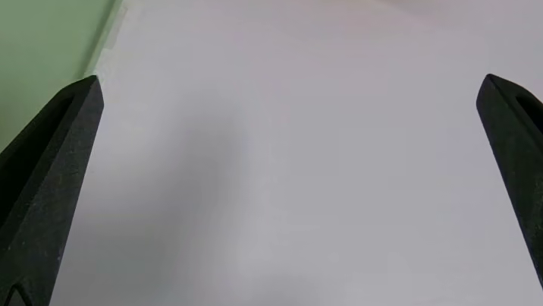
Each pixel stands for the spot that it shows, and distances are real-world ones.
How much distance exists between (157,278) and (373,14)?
0.225 meters

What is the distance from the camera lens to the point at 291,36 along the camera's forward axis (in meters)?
0.298

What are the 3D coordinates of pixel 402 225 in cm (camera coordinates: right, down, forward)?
(7.2, 3.9, 28.1)

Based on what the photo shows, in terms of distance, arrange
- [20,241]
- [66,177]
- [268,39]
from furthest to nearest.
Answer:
[268,39], [66,177], [20,241]

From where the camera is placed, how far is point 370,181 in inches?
11.11

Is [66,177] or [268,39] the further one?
[268,39]

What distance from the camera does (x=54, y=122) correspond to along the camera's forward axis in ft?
0.327

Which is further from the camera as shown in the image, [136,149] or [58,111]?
[136,149]

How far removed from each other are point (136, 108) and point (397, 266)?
0.522 ft

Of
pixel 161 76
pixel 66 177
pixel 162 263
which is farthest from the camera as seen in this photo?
pixel 161 76

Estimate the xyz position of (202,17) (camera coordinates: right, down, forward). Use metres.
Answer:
(-0.040, -0.078, 0.277)

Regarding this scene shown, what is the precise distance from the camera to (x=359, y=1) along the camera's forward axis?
1.096 ft

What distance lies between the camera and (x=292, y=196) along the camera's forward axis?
259 millimetres

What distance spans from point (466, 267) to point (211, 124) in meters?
0.164

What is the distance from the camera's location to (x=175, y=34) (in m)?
0.265

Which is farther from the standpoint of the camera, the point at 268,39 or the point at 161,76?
the point at 268,39

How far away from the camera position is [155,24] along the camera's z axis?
0.262 meters

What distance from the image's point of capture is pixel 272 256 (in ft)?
0.798

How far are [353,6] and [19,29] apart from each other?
0.683ft

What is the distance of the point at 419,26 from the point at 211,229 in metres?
0.215

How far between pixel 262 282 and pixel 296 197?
4.8 centimetres

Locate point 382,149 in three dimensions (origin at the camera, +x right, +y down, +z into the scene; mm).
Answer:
(65, -3, 295)

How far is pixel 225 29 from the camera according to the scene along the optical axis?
280mm
